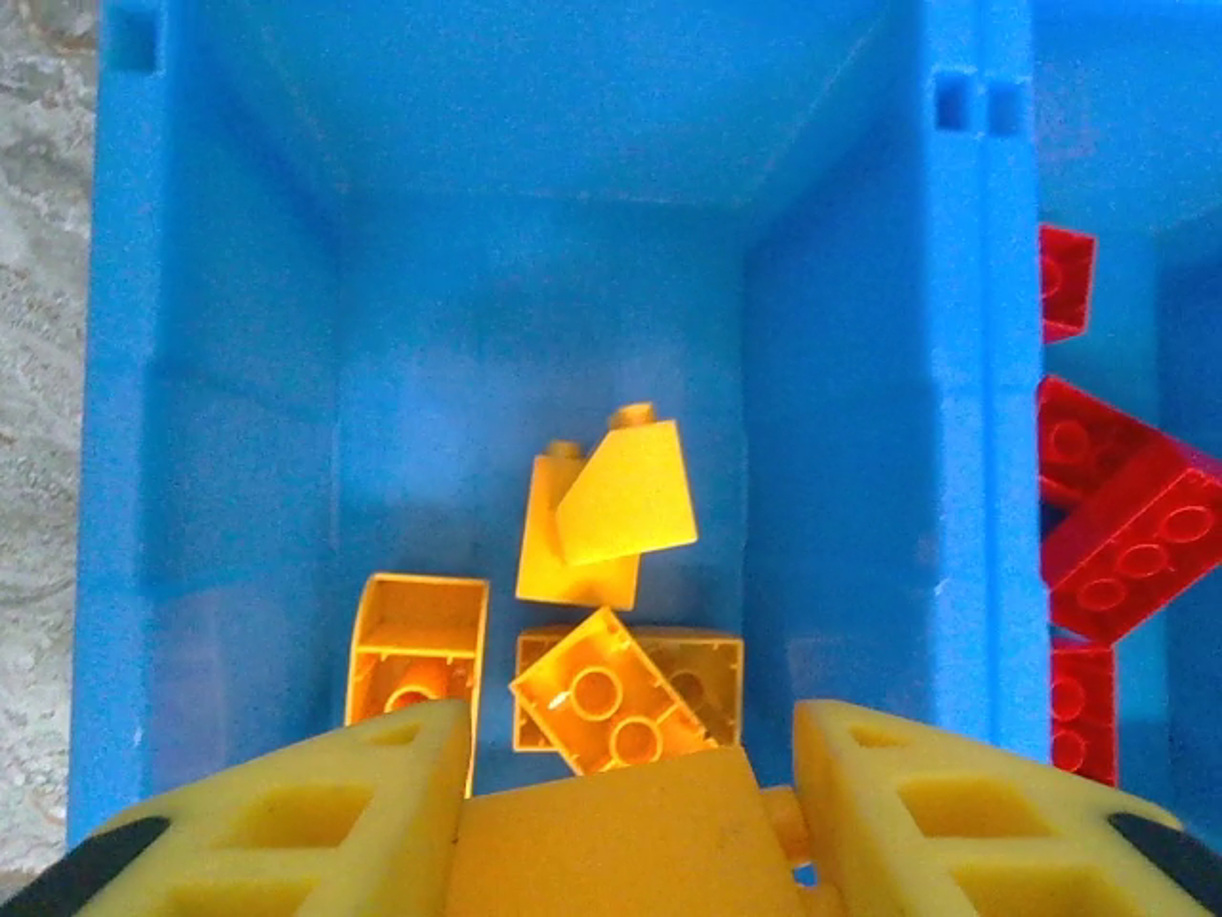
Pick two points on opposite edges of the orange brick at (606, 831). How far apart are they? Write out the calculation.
Actual span ≈ 3.5 cm
Edges: (459, 831), (781, 831)
Span in the image = 781 - 459 = 322 px
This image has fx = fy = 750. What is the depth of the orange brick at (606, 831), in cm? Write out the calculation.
Depth = focal length * actual span / span in the image = 750 * 3.5 / 322 = 8.2 cm
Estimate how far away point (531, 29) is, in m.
0.156
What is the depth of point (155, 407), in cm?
12.3
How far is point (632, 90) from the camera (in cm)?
17.8
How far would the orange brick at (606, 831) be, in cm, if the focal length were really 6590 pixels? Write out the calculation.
Depth = focal length * actual span / span in the image = 6590 * 3.5 / 322 = 71.6 cm
